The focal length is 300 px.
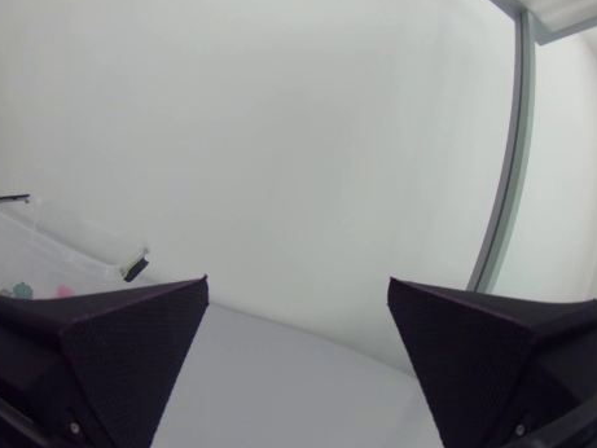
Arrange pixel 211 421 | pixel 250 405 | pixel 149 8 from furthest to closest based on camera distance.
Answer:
pixel 149 8
pixel 250 405
pixel 211 421

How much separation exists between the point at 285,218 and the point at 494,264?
1.796 ft

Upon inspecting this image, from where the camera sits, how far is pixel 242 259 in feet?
2.497

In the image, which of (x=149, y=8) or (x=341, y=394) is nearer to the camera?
(x=341, y=394)

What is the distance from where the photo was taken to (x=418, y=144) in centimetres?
79.2

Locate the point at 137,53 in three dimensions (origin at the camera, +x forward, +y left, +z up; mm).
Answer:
(643, 459, 477)

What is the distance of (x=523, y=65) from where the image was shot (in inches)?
22.25

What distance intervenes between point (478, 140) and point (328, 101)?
0.530m

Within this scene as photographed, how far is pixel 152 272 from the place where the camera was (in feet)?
2.391

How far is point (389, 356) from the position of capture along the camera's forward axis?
864 millimetres

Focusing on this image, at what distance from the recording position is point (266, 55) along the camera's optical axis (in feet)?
2.294

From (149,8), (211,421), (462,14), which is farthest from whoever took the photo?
(462,14)

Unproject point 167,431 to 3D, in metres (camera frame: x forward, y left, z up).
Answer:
(0.280, 0.167, -0.268)

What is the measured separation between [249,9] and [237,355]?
0.885 metres

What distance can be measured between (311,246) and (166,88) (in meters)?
0.583

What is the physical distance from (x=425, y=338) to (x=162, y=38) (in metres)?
0.902

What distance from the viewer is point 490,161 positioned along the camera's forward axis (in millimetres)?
838

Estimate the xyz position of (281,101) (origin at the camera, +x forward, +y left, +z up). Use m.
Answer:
(0.723, 0.045, 0.319)

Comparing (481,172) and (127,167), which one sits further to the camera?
(481,172)

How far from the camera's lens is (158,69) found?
0.661m

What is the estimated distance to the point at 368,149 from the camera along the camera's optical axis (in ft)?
2.531

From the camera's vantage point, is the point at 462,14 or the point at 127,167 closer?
the point at 127,167

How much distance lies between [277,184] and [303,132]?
152mm
